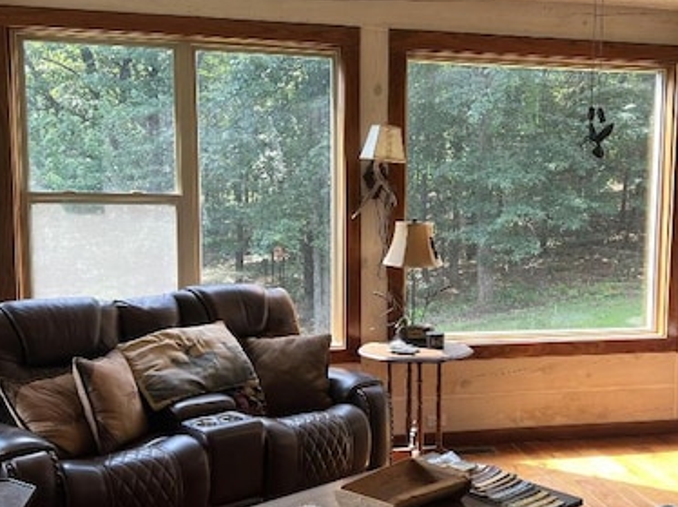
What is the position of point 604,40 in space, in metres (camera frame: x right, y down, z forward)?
(1.51, -1.22, 4.75)

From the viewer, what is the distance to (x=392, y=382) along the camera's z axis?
183 inches

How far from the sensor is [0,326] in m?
3.47

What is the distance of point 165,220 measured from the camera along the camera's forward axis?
4.49 m

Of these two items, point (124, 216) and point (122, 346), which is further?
point (124, 216)

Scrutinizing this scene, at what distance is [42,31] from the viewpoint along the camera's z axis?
14.1 feet

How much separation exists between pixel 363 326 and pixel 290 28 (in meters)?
1.62

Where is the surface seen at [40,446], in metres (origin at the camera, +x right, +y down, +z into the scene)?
(-1.01, 0.66, 3.00)

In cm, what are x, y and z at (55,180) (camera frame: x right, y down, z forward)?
(-139, -36, 437)

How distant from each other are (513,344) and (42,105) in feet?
9.10

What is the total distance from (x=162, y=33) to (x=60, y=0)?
478 mm

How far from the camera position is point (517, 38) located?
4671 millimetres

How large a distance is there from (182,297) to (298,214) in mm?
882

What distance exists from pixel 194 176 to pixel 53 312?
1147mm

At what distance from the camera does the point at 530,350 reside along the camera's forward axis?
4.78 meters

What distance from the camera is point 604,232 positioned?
4.97m

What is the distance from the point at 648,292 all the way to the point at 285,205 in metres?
2.25

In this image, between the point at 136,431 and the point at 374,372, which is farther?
the point at 374,372

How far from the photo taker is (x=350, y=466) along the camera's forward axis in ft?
12.1

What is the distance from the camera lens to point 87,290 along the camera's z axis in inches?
174
